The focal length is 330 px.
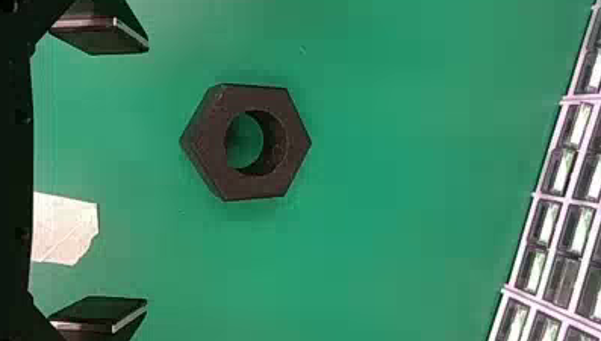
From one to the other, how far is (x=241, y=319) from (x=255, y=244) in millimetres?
74

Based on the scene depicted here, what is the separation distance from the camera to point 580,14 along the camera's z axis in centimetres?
53.3

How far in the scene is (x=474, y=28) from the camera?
0.42m

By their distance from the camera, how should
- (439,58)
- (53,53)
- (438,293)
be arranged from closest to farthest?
(53,53), (439,58), (438,293)

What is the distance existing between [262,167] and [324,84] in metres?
0.11

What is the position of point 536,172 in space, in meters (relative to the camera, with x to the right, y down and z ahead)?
(0.398, 0.002, 0.537)

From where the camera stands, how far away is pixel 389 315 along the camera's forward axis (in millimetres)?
414

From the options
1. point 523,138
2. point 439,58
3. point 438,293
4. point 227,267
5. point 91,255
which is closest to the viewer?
point 91,255

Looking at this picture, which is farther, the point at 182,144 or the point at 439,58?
the point at 439,58

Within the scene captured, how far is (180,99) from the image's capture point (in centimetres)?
26.9

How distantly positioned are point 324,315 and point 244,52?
286 millimetres

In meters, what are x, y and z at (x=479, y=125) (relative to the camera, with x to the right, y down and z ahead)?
(0.250, -0.064, 0.451)

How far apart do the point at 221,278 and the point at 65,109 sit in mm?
184

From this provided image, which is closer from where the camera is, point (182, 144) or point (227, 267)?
point (182, 144)

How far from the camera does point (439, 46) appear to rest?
1.297 ft

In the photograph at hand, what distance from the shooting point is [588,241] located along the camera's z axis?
1.500 feet

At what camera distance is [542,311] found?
1.570ft

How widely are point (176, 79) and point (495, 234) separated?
504 mm

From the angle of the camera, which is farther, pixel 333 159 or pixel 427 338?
pixel 427 338

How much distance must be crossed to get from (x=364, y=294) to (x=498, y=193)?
278 mm

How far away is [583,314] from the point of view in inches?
17.28

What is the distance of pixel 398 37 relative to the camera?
364 millimetres

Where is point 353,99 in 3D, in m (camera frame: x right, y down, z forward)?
(0.056, -0.075, 0.346)
